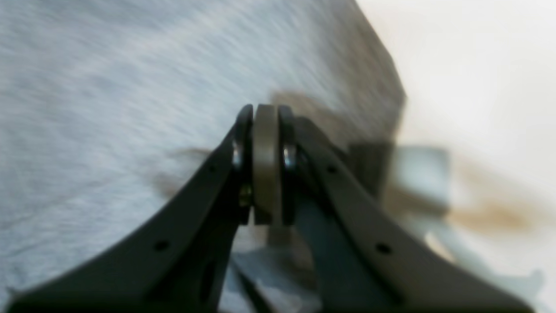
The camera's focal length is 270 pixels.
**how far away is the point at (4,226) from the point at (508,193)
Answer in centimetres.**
~31.4 centimetres

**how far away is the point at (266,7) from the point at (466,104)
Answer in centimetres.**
~10.1 centimetres

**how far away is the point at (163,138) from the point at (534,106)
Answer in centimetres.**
~17.5 centimetres

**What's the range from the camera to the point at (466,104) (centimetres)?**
Estimated at 11.8 centimetres.

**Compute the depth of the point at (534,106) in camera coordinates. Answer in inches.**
The camera is 4.4 inches from the point at (534,106).

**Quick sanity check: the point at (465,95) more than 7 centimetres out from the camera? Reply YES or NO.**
YES.

